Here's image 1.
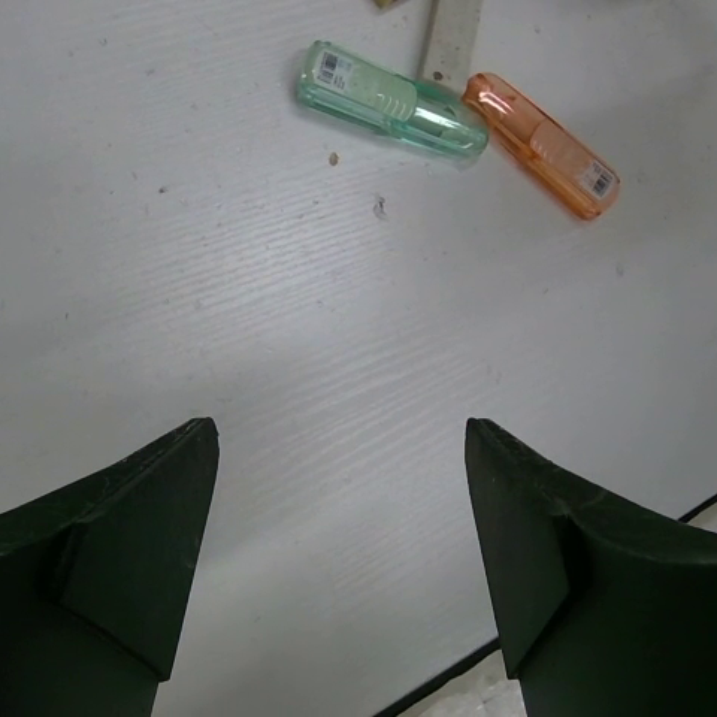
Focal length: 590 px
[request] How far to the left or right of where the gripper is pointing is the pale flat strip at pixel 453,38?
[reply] right 1.9 inches
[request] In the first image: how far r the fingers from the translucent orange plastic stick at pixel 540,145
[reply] roughly 7.1 inches
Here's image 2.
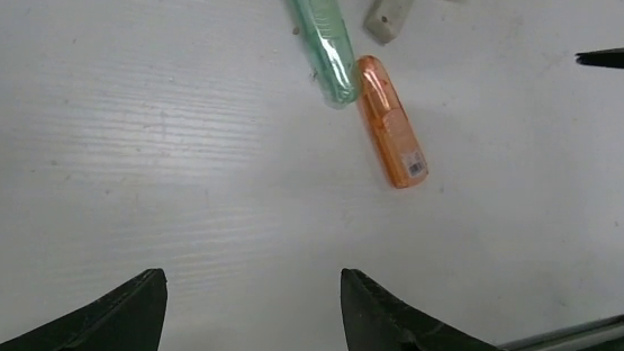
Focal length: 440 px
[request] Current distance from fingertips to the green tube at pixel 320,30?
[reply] roughly 6.7 inches
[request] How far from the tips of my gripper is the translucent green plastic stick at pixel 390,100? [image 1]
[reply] roughly 6.1 inches
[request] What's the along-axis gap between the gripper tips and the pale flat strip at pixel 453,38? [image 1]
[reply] roughly 7.5 inches
